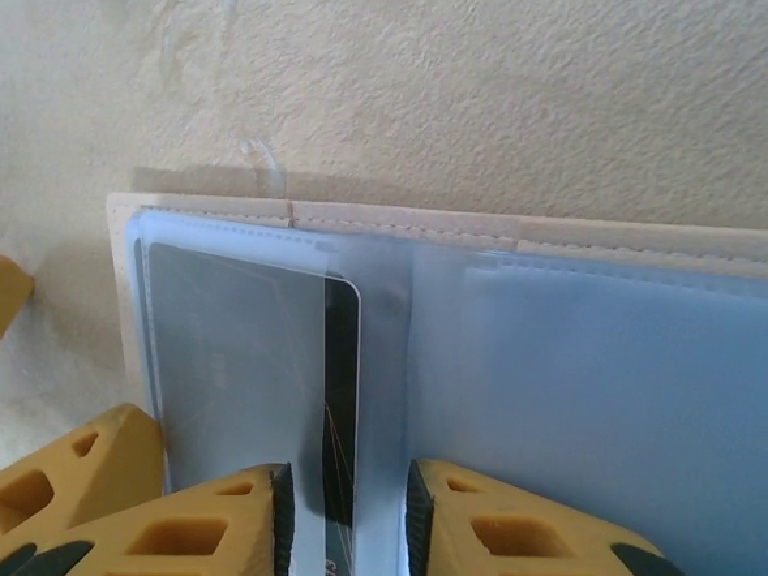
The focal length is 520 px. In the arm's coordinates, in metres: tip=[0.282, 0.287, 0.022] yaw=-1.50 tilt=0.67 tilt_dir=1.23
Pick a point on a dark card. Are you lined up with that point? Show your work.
Dark card: at (342, 381)
Going straight down, the gripper lands at: (351, 484)
Error right in the picture ≈ 0.000 m
Error up in the picture ≈ 0.021 m
Picture right, in the arm's axes = (cos(yaw), sin(yaw)) = (cos(-1.50), sin(-1.50)) = (0.071, -0.997)
Picture up, in the arm's axes = (-sin(yaw), cos(yaw)) = (0.997, 0.071)
Move = error right * picture right + error up * picture up = 0.000 * (0.071, -0.997) + 0.021 * (0.997, 0.071) = (0.021, 0.001) m
Goal = tip + move = (0.282, 0.287) + (0.021, 0.001) = (0.303, 0.288) m
Distance to move = sqrt(0.021^2 + 0.001^2) = 0.021 m
Lined up (within 0.02 m)? 0.021 >= 0.02, so no
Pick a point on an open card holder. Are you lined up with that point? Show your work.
Open card holder: at (586, 381)
Going straight down, the gripper lands at: (351, 484)
Error right in the picture ≈ 0.037 m
Error up in the picture ≈ 0.027 m
Picture right, in the arm's axes = (cos(yaw), sin(yaw)) = (cos(-1.50), sin(-1.50)) = (0.071, -0.997)
Picture up, in the arm's axes = (-sin(yaw), cos(yaw)) = (0.997, 0.071)
Move = error right * picture right + error up * picture up = 0.037 * (0.071, -0.997) + 0.027 * (0.997, 0.071) = (0.030, -0.035) m
Goal = tip + move = (0.282, 0.287) + (0.030, -0.035) = (0.312, 0.252) m
Distance to move = sqrt(0.030^2 + (-0.035)^2) = 0.046 m
Lined up (within 0.02 m)? 0.046 >= 0.02, so no
